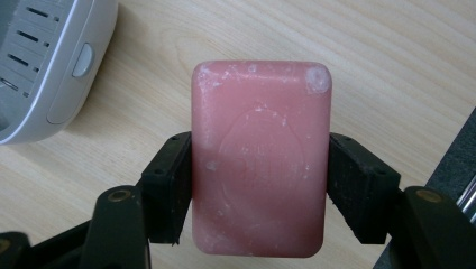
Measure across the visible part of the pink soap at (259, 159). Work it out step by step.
True size ~ 4.9 cm
Edges: (192, 159), (327, 159)
Size in the image = 327 - 192 = 135 px
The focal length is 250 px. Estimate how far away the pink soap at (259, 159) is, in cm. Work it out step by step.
Depth = focal length * true size / size in the image = 250 * 4.9 / 135 = 9.1 cm
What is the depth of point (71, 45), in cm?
13.2
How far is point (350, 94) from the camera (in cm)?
17.6
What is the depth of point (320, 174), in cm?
8.8
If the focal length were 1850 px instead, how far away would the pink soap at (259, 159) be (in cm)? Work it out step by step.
Depth = focal length * true size / size in the image = 1850 * 4.9 / 135 = 67.1 cm
